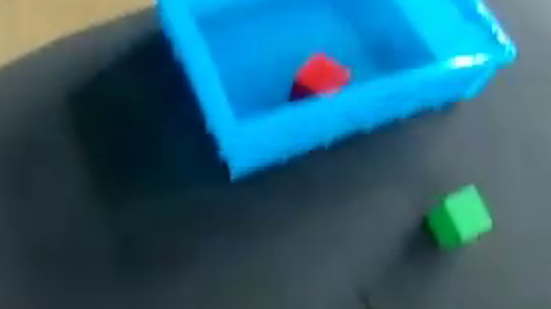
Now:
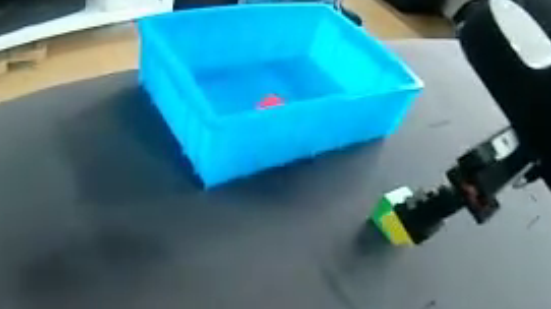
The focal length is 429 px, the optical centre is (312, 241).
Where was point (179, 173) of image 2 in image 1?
[205, 155]
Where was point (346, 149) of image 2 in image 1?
[409, 119]
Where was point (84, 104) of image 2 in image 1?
[103, 59]
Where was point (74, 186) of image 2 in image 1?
[92, 172]
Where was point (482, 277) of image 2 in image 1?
[531, 290]
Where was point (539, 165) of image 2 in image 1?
moved
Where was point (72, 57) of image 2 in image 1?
out of view
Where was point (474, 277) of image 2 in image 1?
[522, 290]
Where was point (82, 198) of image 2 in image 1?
[101, 188]
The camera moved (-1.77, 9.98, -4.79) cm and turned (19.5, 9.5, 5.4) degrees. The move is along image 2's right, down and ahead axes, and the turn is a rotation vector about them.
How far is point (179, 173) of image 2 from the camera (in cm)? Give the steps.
In image 1: (205, 155)
Lens distortion: small
With the camera's turn undone = (205, 155) rotated by (-19.5, -9.5, -5.4) degrees = (125, 317)
Shift in y = 317 − 173 = 144 px
Pixels from centre = 317 − 241 = 76 px
Depth = (focal length × move down − pixels from centre × move ahead) / shift = (429 × 9.98 − 76 × (-4.79)) / 144 = (4281.42 − (-364.04)) / 144 = 4645.46 / 144 = 32.3 cm
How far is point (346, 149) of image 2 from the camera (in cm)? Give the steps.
In image 1: (409, 119)
Lens distortion: too large to triangulate
Estimated depth ≈ 40.1 cm
